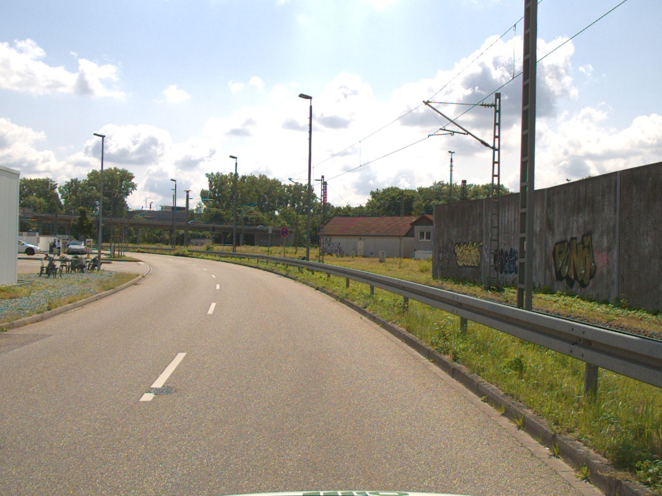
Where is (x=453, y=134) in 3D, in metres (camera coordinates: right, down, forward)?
(4.98, -4.40, 27.14)

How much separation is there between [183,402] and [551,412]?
11.4 feet

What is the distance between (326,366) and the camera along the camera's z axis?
857 cm

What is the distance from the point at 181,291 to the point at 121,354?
1341 cm

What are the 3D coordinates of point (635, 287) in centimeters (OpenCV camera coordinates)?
(903, 113, 1997)

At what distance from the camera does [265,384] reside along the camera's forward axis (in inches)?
292

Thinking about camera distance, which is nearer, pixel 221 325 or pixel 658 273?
pixel 221 325

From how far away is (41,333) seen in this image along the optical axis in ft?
39.1

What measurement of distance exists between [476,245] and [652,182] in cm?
1465

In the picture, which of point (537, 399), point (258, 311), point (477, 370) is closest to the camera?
point (537, 399)

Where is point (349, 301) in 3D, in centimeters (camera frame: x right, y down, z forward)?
(49, 134, 1767)

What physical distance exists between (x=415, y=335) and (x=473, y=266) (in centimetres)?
2357

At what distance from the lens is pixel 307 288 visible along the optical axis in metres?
24.7

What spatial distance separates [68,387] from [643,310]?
53.2 feet

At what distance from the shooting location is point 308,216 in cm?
4039

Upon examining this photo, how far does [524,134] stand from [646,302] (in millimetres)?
10738

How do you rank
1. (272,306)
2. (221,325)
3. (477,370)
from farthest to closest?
(272,306), (221,325), (477,370)

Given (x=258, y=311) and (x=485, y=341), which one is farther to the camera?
(x=258, y=311)

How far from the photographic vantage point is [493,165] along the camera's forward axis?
1074 inches

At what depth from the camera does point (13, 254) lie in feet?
64.9

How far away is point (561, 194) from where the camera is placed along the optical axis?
25.4 metres

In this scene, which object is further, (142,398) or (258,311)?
(258,311)

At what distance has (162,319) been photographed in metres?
14.2
